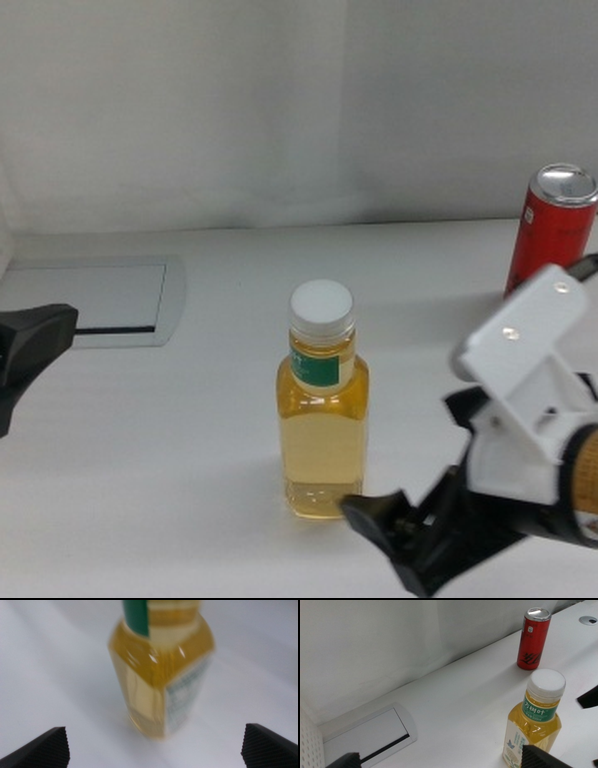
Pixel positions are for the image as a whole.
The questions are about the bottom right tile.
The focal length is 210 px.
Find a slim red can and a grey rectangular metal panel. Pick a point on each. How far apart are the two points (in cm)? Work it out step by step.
Slim red can: pixel (534, 639), depth ~ 47.1 cm
Grey rectangular metal panel: pixel (374, 733), depth ~ 45.7 cm
Offset in the image plane ~ 40.6 cm
Depth offset = 47.1 - 45.7 = 1.4 cm
Total distance = sqrt(offset in the image plane**2 + depth offset**2) = sqrt(40.6**2 + 1.4**2) = 40.6 cm
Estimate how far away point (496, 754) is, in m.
0.388
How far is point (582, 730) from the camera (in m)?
0.394
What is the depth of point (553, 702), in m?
0.224
